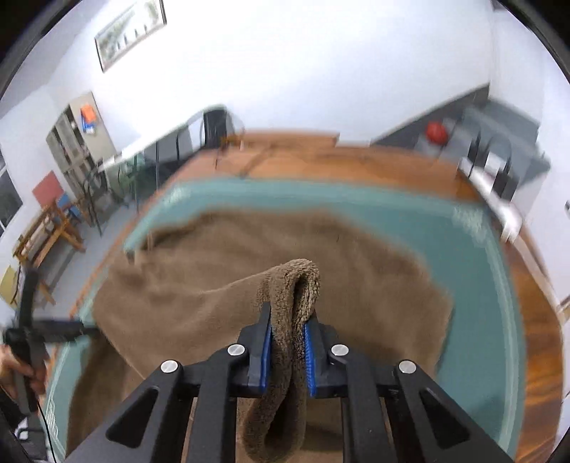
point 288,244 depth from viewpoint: 12.2 inches
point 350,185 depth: 16.4 inches
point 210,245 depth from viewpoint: 13.0 inches
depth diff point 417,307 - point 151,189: -80.3 inches
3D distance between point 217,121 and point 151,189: 49.4 inches
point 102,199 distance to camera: 85.8 inches
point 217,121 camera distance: 65.4 inches
